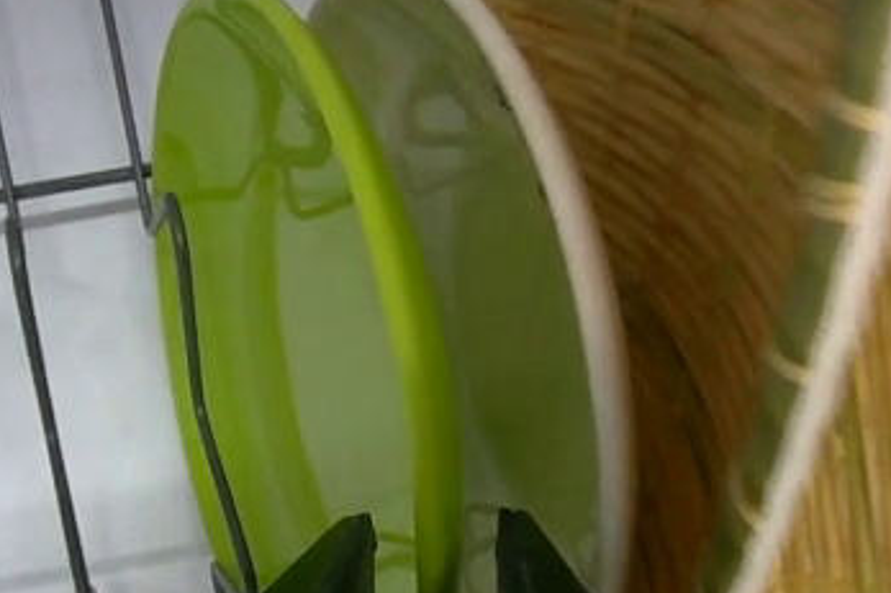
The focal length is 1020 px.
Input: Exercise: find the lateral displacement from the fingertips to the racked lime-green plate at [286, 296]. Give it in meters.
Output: 0.031 meters left
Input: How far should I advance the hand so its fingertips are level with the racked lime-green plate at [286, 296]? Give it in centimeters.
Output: 6.8 centimeters
